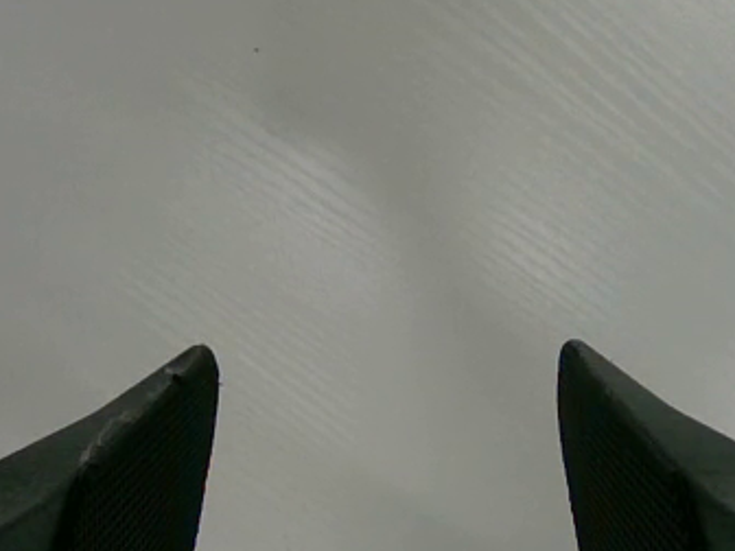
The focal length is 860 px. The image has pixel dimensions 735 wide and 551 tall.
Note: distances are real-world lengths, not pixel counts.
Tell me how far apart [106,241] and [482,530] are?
0.18 metres

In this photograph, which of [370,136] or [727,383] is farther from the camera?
[727,383]

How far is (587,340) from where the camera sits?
12.10 inches

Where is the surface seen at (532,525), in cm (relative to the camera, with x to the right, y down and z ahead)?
(6.5, 9.9, 34.0)

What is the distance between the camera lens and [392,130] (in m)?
0.28

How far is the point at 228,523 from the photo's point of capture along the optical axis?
338 millimetres

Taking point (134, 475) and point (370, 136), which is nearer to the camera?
point (134, 475)

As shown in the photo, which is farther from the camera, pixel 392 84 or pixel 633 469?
pixel 392 84

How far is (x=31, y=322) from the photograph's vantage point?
0.30 metres

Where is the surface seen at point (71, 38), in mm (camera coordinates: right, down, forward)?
(-92, -74, 267)

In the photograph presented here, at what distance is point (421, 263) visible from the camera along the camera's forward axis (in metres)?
0.30

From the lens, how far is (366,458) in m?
0.33

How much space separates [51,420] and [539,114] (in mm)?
207

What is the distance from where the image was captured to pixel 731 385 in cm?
31.5

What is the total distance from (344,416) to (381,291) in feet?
0.17

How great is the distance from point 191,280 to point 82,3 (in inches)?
3.80

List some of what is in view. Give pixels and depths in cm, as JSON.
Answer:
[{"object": "bare white table", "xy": [377, 119], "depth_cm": 27.7}]

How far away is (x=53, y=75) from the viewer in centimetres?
27.1
